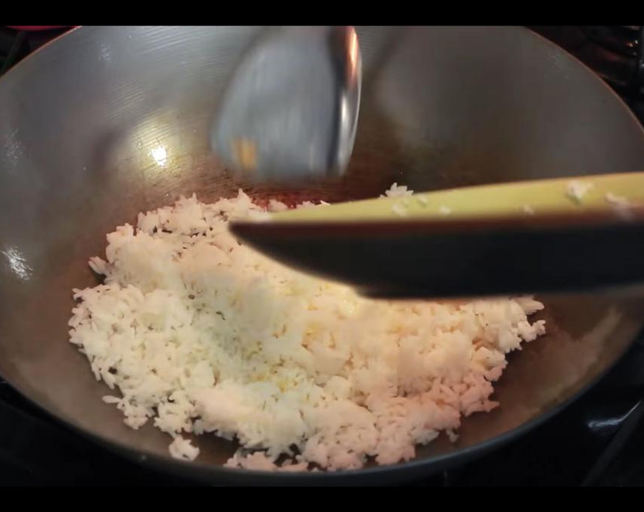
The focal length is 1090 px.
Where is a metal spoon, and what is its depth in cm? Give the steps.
Location: (292, 105)
Edge pixels: (246, 176), (344, 26)
Apparent span = sqrt((344 - 246)^2 + (176 - 26)^2) = 179 px
Actual span: about 9.1 cm
Depth = focal length * actual span / apparent span = 1090 * 9.1 / 179 = 55.4 cm
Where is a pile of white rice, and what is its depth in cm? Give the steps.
Location: (281, 348)
Edge pixels: (78, 306), (491, 393)
Apparent span = sqrt((491 - 78)^2 + (393 - 306)^2) = 422 px
Actual span: about 20.9 cm
Depth = focal length * actual span / apparent span = 1090 * 20.9 / 422 = 54.0 cm
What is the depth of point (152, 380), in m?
0.527
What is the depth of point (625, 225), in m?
0.460
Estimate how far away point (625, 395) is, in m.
0.518
